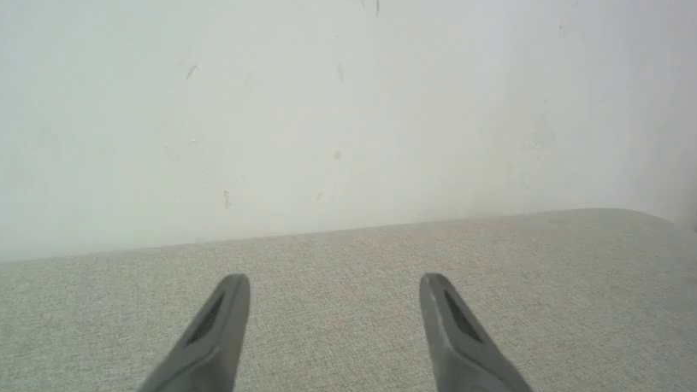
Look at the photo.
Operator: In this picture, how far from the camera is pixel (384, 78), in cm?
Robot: Approximately 45.9 cm.
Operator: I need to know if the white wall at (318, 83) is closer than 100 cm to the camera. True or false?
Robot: True.
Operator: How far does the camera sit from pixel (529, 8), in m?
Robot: Approximately 0.485 m.
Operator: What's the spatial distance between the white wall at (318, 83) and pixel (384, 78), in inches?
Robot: Approximately 2.9 in.
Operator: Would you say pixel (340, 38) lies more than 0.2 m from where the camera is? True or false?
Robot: True.
